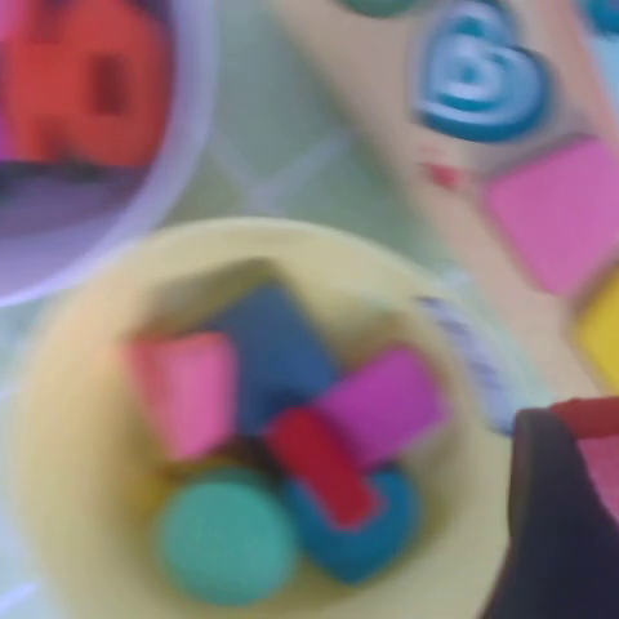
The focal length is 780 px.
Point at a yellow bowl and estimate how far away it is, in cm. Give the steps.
Location: (78, 441)
Opposite edges: (10, 419), (481, 419)
Size in the image = 481 − 10 = 471 px
Actual size ≈ 11.5 cm
Distance from the camera = focal length × actual size ÷ size in the image = 780 × 11.5 ÷ 471 = 19.0 cm
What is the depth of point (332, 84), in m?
0.212
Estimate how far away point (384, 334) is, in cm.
21.1
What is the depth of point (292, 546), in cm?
20.2
